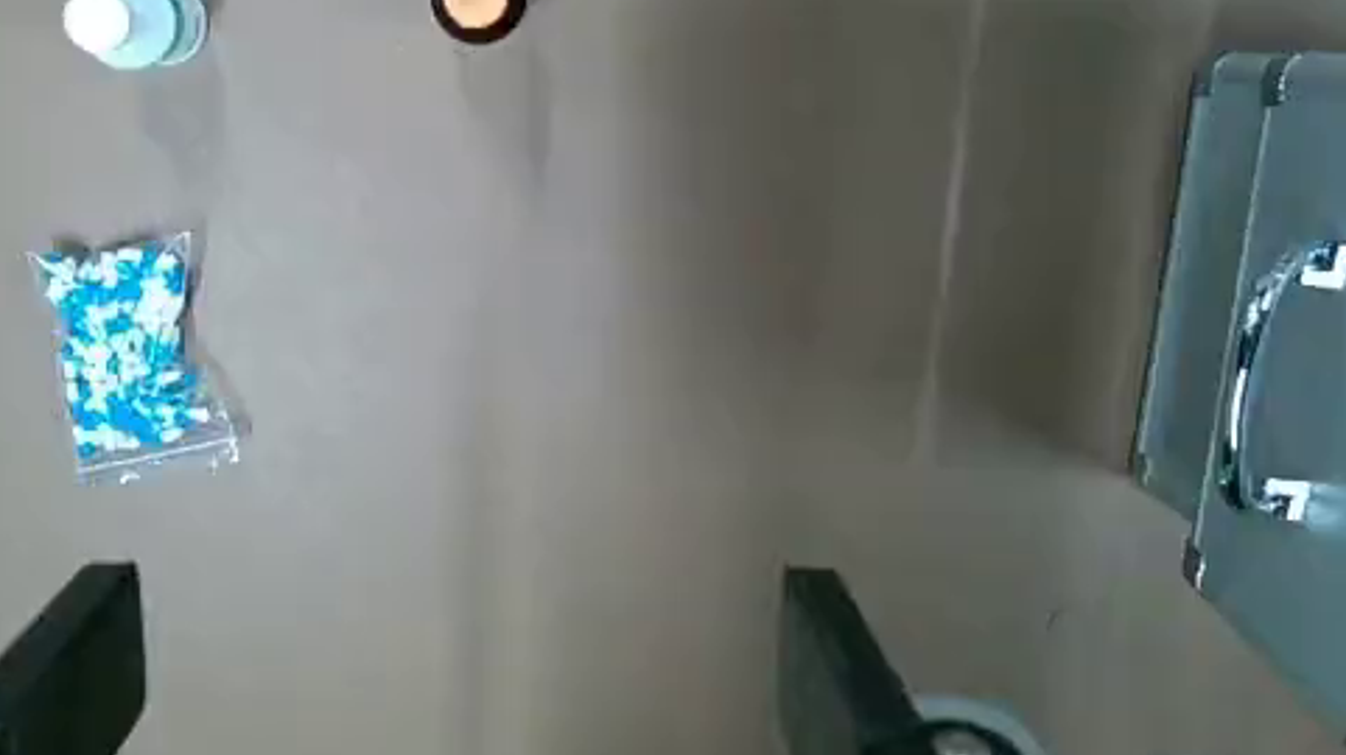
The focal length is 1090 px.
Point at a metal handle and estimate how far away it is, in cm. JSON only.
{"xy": [1325, 261], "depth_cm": 40.2}
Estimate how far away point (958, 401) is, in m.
0.62
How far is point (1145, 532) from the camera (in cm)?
63.2
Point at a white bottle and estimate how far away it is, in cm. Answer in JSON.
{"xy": [132, 20], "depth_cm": 48.9}
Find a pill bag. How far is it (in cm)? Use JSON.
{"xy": [144, 406], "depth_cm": 60.5}
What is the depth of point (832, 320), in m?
0.61
